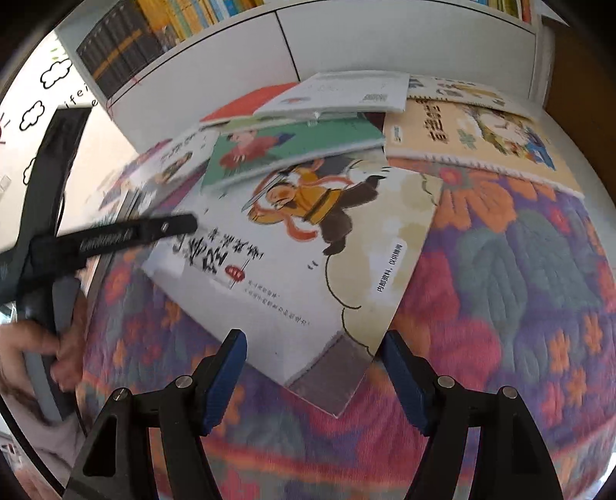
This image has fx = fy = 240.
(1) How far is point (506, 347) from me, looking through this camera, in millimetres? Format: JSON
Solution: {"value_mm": 96}
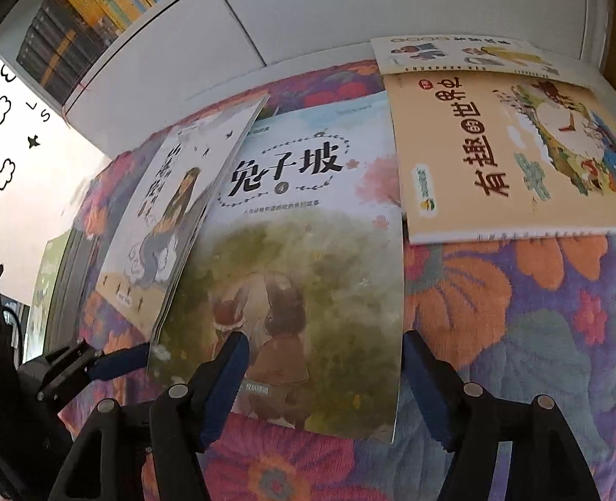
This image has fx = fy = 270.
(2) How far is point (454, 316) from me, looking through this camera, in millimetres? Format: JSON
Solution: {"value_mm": 110}
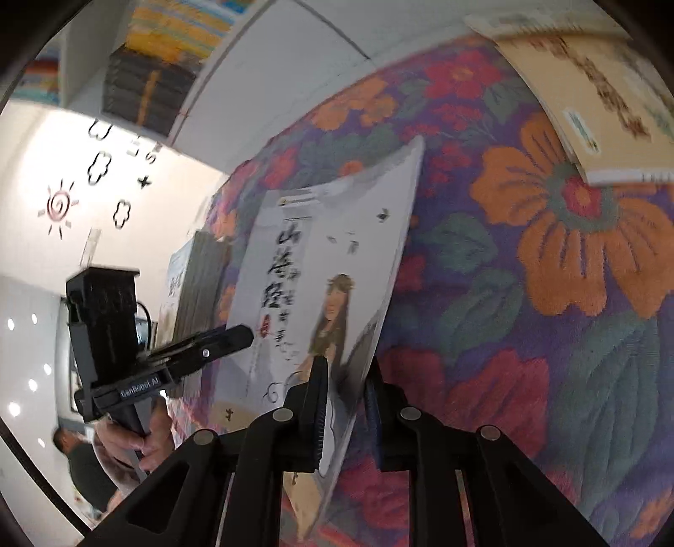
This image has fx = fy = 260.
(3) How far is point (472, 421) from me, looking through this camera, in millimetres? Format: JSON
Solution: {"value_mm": 90}
